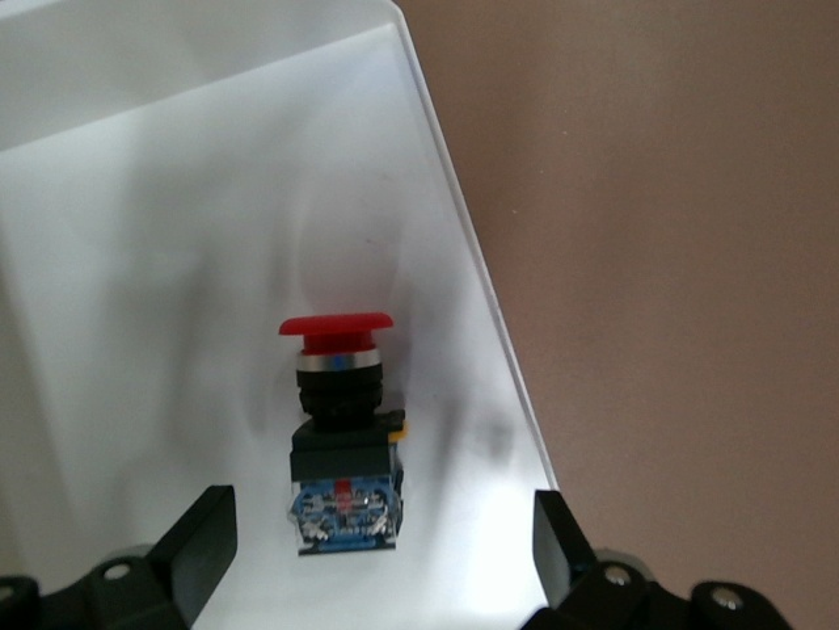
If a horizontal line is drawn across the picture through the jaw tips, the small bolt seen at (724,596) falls below it.
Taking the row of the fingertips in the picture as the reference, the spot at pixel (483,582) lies below it.
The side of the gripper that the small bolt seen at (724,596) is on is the right.
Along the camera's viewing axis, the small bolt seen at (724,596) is 9.5 centimeters out.
